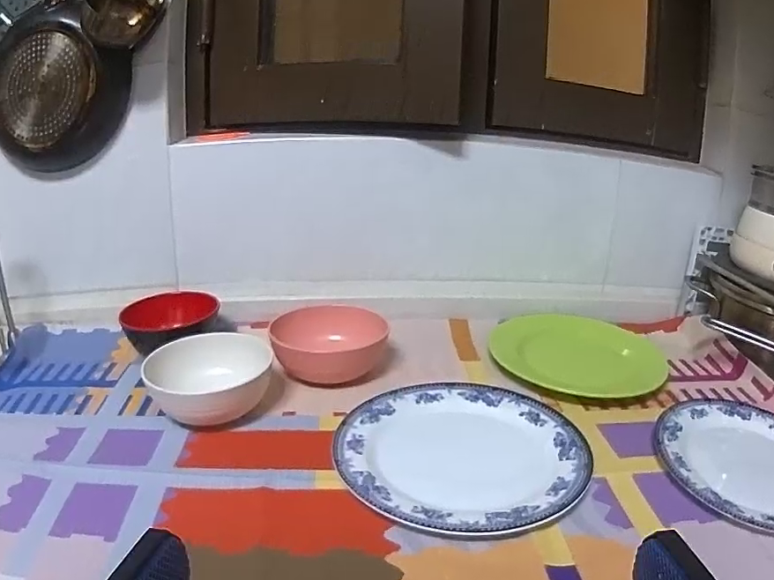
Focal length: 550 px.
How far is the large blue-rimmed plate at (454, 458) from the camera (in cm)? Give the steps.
Real size ~ 21.0 cm
Edge pixels: (334, 444), (591, 476)
Size in the image = sqrt((591 - 334)**2 + (476 - 444)**2) = 259 px
Distance from the camera = focal length * real size / size in the image = 550 * 21.0 / 259 = 44.6 cm
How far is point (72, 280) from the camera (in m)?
0.623
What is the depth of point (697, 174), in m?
0.662
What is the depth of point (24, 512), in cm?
34.4
